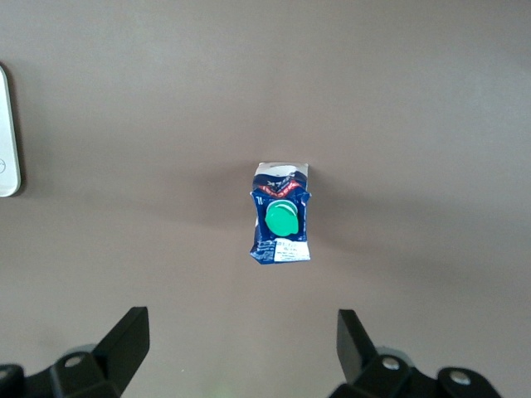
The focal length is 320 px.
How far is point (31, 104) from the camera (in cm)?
50.3
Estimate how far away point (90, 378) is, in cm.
9.9
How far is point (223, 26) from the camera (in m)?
0.45
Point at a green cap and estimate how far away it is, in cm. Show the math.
Location: (280, 215)
Edges: (281, 200), (281, 235)
Span in pixels = 235 - 200 = 35 px
Physical span ≈ 3.5 cm
Depth = focal length · physical span / span in pixels = 320 · 3.5 / 35 = 32.0 cm
